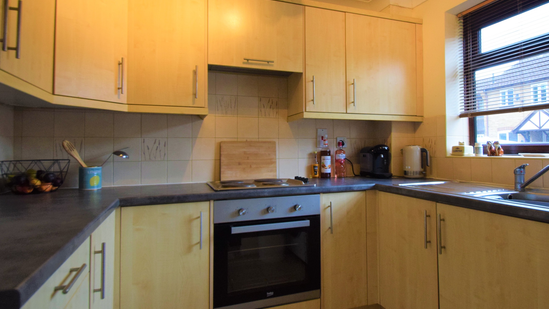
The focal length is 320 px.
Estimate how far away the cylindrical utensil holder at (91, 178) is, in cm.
188.7
